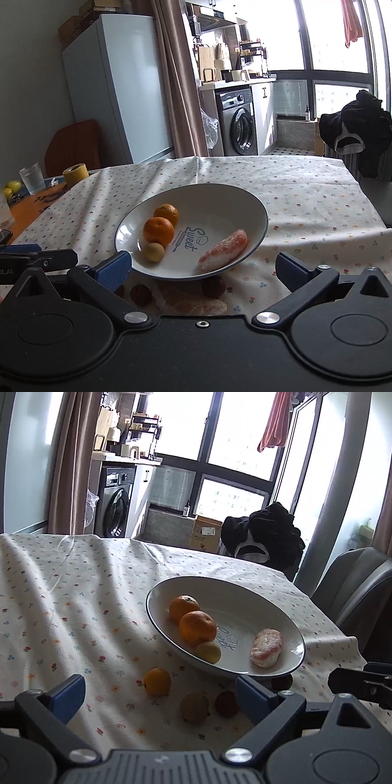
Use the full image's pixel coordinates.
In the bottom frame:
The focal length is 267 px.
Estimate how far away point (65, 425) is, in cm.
93.6
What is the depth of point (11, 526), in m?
0.903
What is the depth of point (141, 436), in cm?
241.8
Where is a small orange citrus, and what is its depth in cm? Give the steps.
Location: (157, 681)
Opposite edges: (157, 668), (157, 697)
Size in pixels = 697 - 668 = 29 px
Actual size ≈ 2.7 cm
Distance = focal length · actual size / size in pixels = 267 · 2.7 / 29 = 24.9 cm
